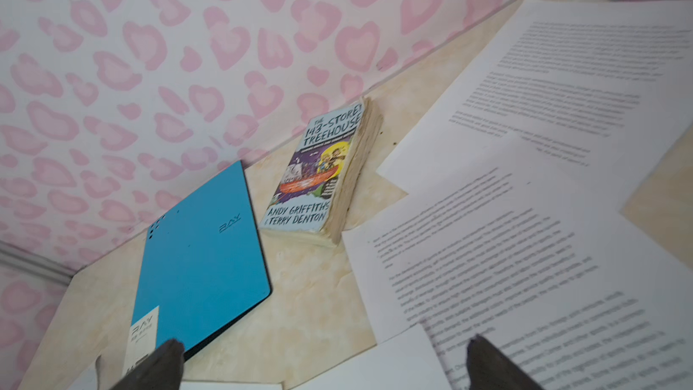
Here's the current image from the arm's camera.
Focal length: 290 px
Which side of the image is free of the white label near <143, 329>, right or left?
Answer: right
Which way does the white label near <143, 329> travel if it's shoved inward, toward the photo's middle, right or left?
Answer: right
